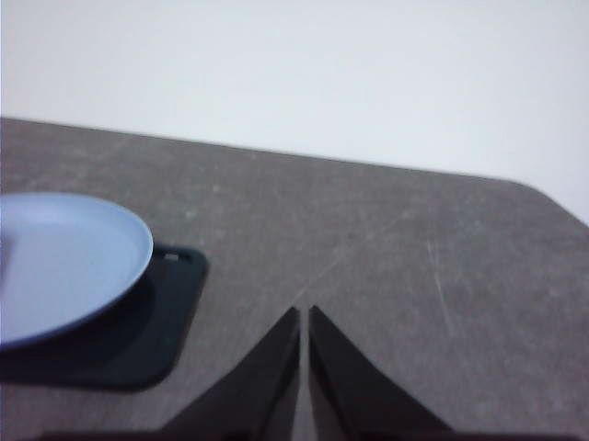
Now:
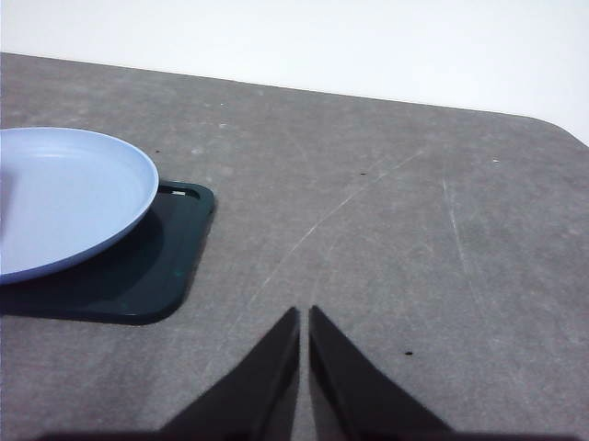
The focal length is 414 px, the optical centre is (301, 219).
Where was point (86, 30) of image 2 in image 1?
[89, 99]
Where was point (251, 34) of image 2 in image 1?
[245, 104]
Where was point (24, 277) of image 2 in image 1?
[18, 344]
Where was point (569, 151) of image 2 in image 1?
[547, 213]
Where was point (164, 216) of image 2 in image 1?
[156, 281]
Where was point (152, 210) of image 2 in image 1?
[145, 276]
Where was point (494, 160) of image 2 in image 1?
[476, 222]
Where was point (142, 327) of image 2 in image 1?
[131, 395]
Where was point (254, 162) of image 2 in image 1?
[246, 225]
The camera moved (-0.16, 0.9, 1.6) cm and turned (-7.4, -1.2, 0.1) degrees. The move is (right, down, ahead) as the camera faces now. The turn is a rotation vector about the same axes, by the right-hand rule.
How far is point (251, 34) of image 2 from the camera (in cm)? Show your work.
Same point in image 1: (245, 104)
Lens distortion: small
With the camera's turn undone = (245, 104) rotated by (7.4, 1.2, -0.1) degrees = (251, 44)
Parallax in y = 44 - 34 = 10 px
Pixels from centre = 44 - 219 = -175 px
Depth = (focal length * move down - pixels from centre * move ahead) / parallax = (414 * 0.9 - (-175) * 1.6) / 10 = (372.6 - (-280)) / 10 = 652.6 / 10 = 65.3 cm
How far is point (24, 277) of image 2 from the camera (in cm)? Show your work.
Same point in image 1: (18, 344)
Lens distortion: small
With the camera's turn undone = (18, 344) rotated by (7.4, 1.2, -0.1) degrees = (39, 287)
Parallax in x = 39 - 24 = 15 px
Pixels from centre = 39 - 301 = -262 px
Depth = (focal length * move right - pixels from centre * move ahead) / parallax = (414 * (-0.16) - (-262) * 1.6) / 15 = (-66.24 - (-419.2)) / 15 = 352.96 / 15 = 23.5 cm
